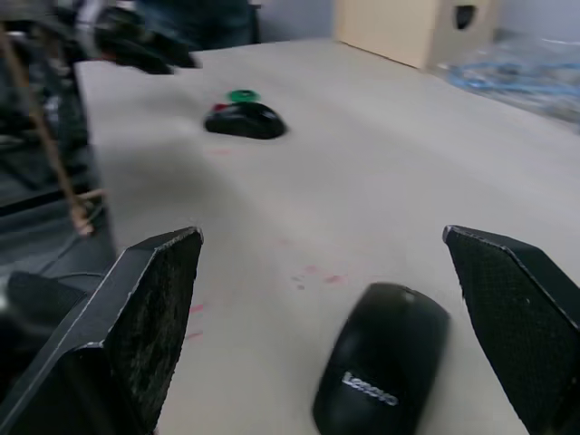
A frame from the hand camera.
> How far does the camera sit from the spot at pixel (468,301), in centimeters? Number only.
9.1
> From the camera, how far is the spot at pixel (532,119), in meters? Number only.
0.505
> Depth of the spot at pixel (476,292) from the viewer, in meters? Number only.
0.086
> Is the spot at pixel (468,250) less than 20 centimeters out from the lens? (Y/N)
Y
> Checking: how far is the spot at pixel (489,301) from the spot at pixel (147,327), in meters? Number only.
0.074
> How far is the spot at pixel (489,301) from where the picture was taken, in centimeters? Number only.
8.1
